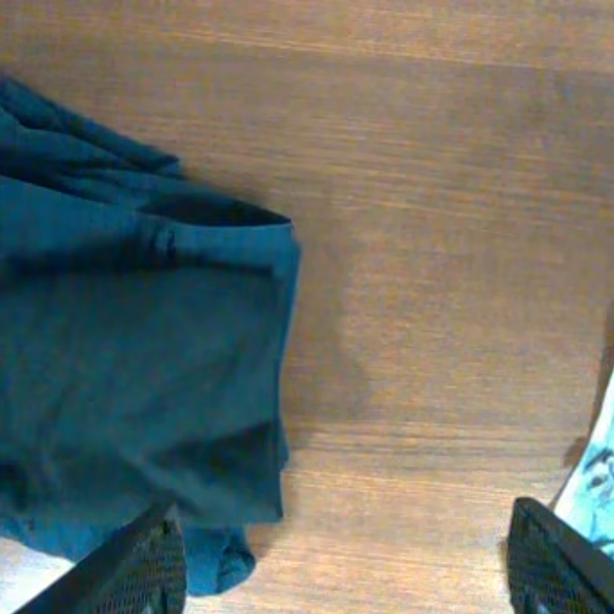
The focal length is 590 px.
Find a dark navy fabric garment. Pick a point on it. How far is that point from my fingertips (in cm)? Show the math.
Where the fingertips would meet: at (344, 530), depth ≈ 9.5 cm
Dark navy fabric garment: at (54, 385), depth ≈ 31.5 cm
Forward = object depth − fingertip depth = 31.5 − 9.5 = 22.0 cm
Right of the fingertips ≈ -15.9 cm
Down from the fingertips ≈ -0.1 cm
Straight-line distance = √(forward² + right² + down²) = √(22.0² + (-15.9)² + (-0.1)²) = 27.1 cm
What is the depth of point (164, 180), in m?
0.371
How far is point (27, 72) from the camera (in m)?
0.395
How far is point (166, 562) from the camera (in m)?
0.087
